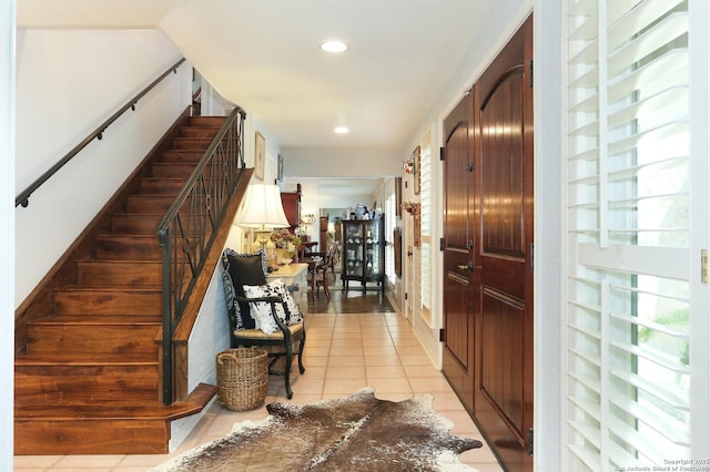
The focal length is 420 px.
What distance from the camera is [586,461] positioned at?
1265 mm

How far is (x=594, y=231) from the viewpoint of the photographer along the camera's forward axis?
1211 millimetres

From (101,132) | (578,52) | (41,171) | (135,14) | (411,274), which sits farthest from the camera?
(411,274)

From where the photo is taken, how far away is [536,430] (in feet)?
5.49

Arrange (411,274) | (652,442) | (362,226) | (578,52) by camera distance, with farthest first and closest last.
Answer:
1. (362,226)
2. (411,274)
3. (578,52)
4. (652,442)

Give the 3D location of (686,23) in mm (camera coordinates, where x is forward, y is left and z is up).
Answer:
(895, -705, 452)

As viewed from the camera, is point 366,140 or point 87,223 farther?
point 366,140

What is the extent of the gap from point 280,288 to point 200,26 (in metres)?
1.88

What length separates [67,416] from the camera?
2246 mm

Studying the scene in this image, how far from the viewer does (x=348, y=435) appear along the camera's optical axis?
94.2 inches

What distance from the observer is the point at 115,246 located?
3473 mm

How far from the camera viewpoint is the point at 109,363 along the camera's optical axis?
247 cm

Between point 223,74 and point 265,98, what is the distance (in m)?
0.59

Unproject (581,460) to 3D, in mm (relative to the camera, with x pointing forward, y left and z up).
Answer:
(1311, -707, -700)

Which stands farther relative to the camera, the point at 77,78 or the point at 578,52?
the point at 77,78

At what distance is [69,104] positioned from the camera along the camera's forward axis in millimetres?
3113

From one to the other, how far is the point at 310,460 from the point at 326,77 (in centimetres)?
265

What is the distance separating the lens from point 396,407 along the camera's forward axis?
9.16 feet

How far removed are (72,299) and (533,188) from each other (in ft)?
9.93

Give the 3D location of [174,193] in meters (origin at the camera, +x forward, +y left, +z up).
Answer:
(4.07, 1.74, 0.41)

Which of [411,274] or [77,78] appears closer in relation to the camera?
[77,78]

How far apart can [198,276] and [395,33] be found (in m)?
2.06

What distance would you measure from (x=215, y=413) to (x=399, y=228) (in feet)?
14.4
